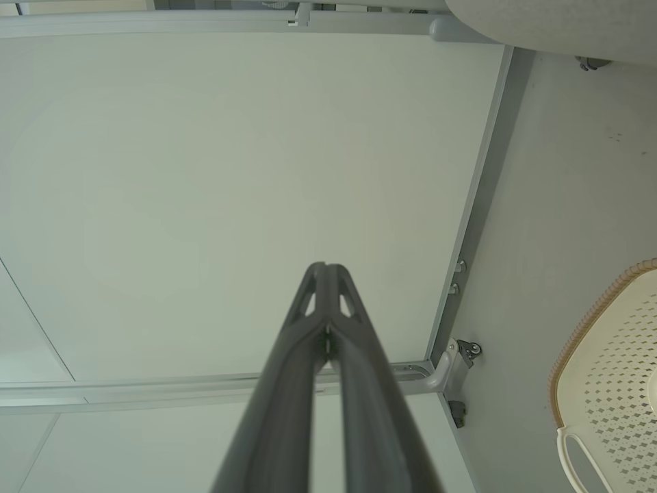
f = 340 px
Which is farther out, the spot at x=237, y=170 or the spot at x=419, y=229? The spot at x=419, y=229
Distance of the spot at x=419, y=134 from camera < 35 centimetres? No
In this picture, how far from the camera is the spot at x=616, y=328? About 41.4 centimetres
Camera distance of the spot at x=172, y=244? About 82.3 centimetres
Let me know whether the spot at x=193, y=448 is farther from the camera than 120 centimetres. No
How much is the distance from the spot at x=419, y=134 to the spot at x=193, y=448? About 97.6 centimetres
